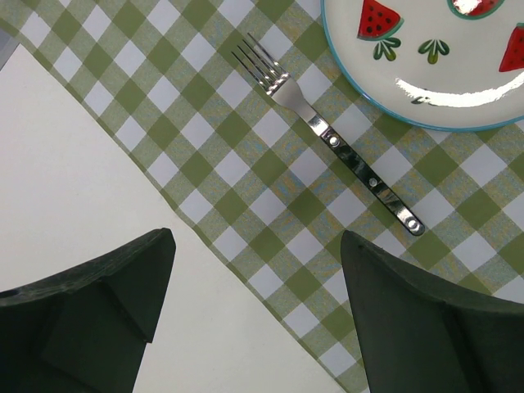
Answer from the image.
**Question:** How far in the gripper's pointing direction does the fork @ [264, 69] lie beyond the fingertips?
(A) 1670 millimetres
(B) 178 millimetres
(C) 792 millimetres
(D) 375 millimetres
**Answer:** (B) 178 millimetres

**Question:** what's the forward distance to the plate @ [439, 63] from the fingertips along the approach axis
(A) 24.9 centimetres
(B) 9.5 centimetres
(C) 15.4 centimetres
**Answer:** (C) 15.4 centimetres

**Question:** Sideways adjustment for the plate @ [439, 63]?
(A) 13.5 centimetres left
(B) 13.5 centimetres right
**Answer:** (B) 13.5 centimetres right

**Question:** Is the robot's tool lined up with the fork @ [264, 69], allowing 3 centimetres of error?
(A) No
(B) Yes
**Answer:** (B) Yes

